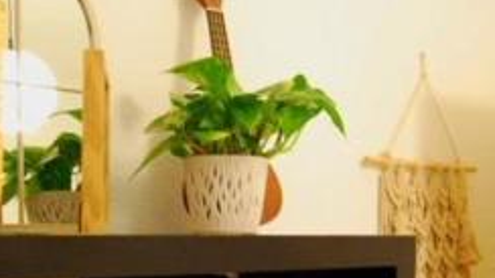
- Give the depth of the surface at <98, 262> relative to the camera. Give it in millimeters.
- 925 mm
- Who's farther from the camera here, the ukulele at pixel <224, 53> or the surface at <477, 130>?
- the surface at <477, 130>
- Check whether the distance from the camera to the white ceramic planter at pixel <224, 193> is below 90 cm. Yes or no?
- no
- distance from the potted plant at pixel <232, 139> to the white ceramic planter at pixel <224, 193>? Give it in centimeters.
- 7.1 cm
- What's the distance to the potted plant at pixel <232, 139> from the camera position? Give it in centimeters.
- 115.2 cm
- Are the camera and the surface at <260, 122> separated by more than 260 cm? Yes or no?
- no
